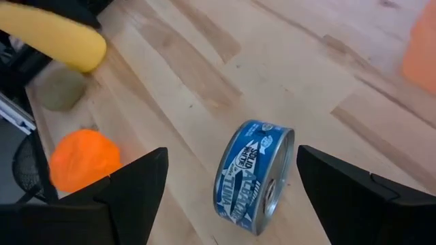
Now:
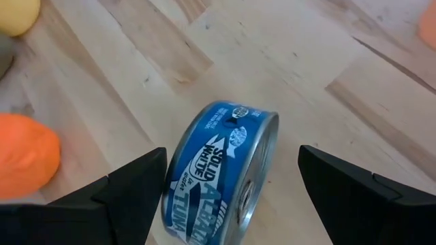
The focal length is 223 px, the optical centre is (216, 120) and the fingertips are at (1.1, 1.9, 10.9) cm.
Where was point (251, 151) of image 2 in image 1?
[276, 150]
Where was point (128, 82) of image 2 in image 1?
[175, 108]
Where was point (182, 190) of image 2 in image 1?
[230, 175]
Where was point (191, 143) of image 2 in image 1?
[236, 145]
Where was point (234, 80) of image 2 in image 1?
[259, 106]
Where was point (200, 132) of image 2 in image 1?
[242, 138]
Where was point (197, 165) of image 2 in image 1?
[240, 158]
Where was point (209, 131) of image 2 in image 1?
[247, 138]
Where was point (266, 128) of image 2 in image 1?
[284, 137]
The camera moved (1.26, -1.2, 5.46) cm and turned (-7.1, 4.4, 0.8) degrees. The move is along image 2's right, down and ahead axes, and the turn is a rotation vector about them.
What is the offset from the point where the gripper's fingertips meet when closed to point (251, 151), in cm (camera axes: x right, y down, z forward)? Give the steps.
Match in image 1: (276, 150)
Lens distortion: small
Corrected for the turn = (276, 150) rotated by (7.1, -4.4, -0.8) degrees = (258, 121)
Disparity in y = 121 - 151 = -30 px
Pixels from centre = 121 - 120 = 1 px
Depth = (focal length × move down - pixels from centre × move ahead) / disparity = (223 × (-1.2) - 1 × 5.46) / (-30) = (-267.6 - 5.46) / (-30) = -273.06 / (-30) = 9.1 cm
Right of the camera = (x - centre x) × depth / focal length = (251 - 216) × 9.1 / 223 = 1.4 cm
Down from the camera = (y - centre y) × depth / focal length = (151 - 120) × 9.1 / 223 = 1.3 cm
From the fingertips = (right, down, depth) - fingertips = (1.4, 1.3, 9.1) - (1.1, 1.9, 10.9) = (0.3, -0.6, -1.8) cm
Between the fingers? maybe
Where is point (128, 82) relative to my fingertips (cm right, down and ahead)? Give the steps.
Match in image 1: (175, 108)
Lens distortion: small
Corrected for the turn = (175, 108) rotated by (7.1, -4.4, -0.8) degrees = (156, 80)
Disparity in x = 156 - 128 = 28 px
Pixels from centre = 156 - 216 = -60 px
Depth = (focal length × move right - pixels from centre × move ahead) / disparity = (223 × 1.26 - (-60) × 5.46) / 28 = (280.98 - (-327.6)) / 28 = 608.58 / 28 = 21.7 cm
Right of the camera = (x - centre x) × depth / focal length = (128 - 216) × 21.7 / 223 = -8.6 cm
Down from the camera = (y - centre y) × depth / focal length = (82 - 120) × 21.7 / 223 = -3.7 cm
From the fingertips = (right, down, depth) - fingertips = (-8.6, -3.7, 21.7) - (1.1, 1.9, 10.9) = (-9.7, -5.6, 10.8) cm
Between the fingers? no
